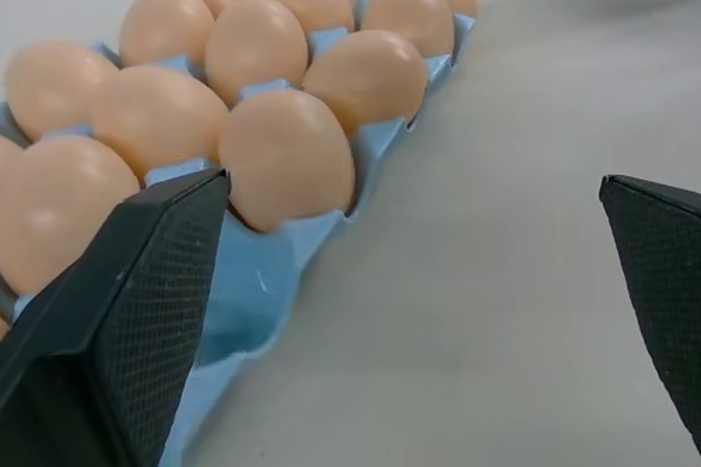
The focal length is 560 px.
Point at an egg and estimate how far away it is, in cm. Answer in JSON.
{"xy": [286, 154], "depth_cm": 16.3}
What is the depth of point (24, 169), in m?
0.150
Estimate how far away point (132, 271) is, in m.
0.064
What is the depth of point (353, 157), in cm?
18.4
